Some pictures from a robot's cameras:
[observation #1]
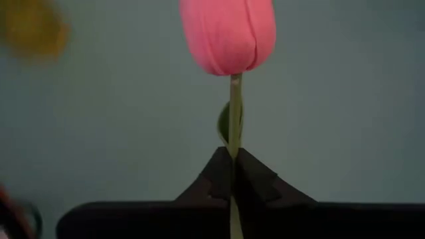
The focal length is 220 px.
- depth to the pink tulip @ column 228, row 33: 8.3 centimeters
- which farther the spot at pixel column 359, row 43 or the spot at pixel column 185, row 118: the spot at pixel column 359, row 43
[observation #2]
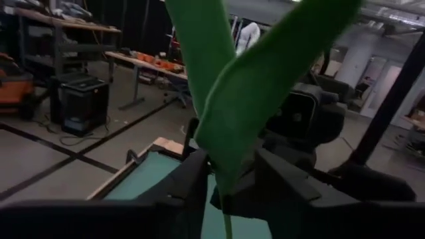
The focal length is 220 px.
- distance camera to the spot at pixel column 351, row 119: 560.1 centimeters
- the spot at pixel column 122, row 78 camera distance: 457.9 centimeters
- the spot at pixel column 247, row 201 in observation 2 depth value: 12.7 centimeters
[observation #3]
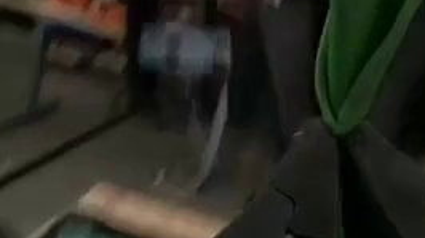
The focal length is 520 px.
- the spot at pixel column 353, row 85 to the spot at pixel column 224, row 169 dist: 334.8 centimeters
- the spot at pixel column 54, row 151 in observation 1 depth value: 21.6 centimeters
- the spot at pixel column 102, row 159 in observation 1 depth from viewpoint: 22.8 centimeters
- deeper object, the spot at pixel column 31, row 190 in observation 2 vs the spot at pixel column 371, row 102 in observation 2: the spot at pixel column 371, row 102 in observation 2
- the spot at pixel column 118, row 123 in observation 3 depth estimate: 375.2 centimeters
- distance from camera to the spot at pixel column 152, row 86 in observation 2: 466.0 centimeters
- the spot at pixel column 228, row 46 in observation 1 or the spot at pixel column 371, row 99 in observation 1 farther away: the spot at pixel column 371, row 99 in observation 1
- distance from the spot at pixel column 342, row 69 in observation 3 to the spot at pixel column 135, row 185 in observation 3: 292.1 centimeters
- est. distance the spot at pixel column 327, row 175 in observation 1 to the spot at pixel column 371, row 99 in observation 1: 14.5 centimeters
